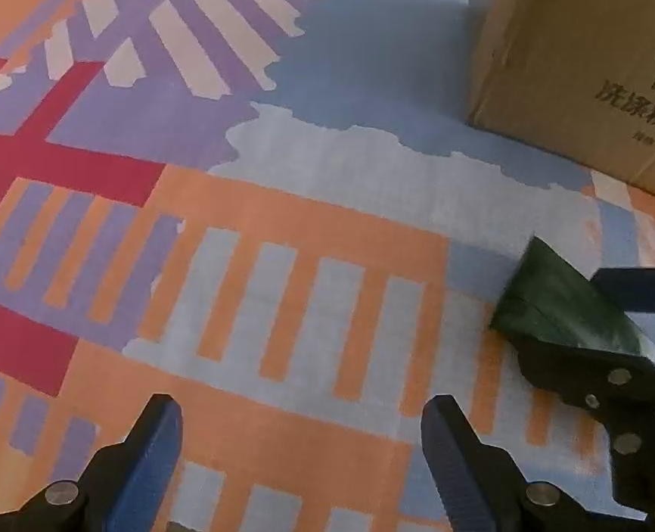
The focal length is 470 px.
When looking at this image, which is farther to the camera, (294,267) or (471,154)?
(471,154)

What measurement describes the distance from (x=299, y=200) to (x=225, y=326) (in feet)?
0.20

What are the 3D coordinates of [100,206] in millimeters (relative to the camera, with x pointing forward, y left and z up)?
(181, 96, 26)

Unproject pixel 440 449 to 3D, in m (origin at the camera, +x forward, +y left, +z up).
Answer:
(0.102, -0.027, -0.043)

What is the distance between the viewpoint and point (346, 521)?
0.13m

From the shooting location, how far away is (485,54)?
7.83 inches

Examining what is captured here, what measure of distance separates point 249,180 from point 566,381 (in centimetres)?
14.4

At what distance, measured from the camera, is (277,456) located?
0.462 ft

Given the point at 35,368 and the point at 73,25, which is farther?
the point at 73,25

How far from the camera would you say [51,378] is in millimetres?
144

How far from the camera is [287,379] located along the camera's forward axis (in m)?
0.15

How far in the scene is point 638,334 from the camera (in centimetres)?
16.4

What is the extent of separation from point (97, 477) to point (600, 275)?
184mm

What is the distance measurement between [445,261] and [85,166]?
16.4cm

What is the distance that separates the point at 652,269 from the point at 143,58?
27.0 cm

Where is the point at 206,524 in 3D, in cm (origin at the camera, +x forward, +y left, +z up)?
(12.8, 3.8, -8.2)

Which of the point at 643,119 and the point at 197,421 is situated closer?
the point at 197,421

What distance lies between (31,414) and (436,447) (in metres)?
0.14

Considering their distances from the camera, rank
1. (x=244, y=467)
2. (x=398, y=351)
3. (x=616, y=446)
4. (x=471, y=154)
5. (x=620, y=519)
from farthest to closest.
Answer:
1. (x=471, y=154)
2. (x=398, y=351)
3. (x=244, y=467)
4. (x=616, y=446)
5. (x=620, y=519)

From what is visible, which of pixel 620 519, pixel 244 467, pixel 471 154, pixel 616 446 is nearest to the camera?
pixel 620 519

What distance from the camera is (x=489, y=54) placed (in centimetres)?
18.8

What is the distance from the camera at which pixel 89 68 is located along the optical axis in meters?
0.23

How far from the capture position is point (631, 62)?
0.505ft
